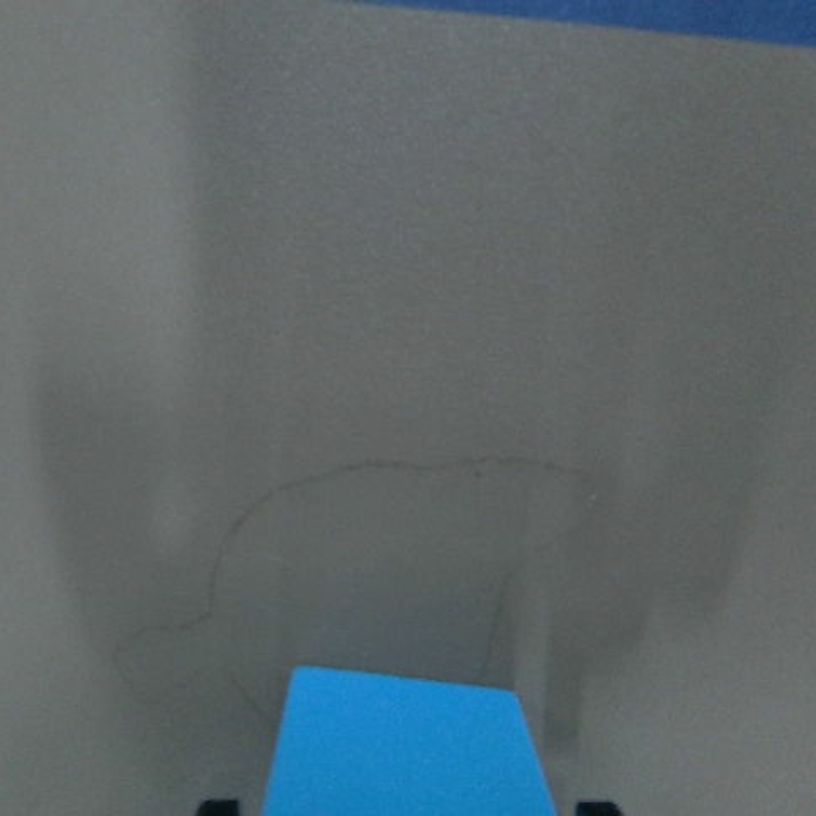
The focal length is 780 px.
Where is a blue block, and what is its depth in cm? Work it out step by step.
Position in the image: (373, 743)
Endpoints: (279, 741), (531, 741)
Apparent span = 531 - 279 = 252 px
Actual span ≈ 4.8 cm
Distance from the camera = focal length × actual span / apparent span = 780 × 4.8 / 252 = 14.9 cm
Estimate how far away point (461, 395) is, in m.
0.16
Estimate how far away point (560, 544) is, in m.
0.17
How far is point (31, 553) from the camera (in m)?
0.17
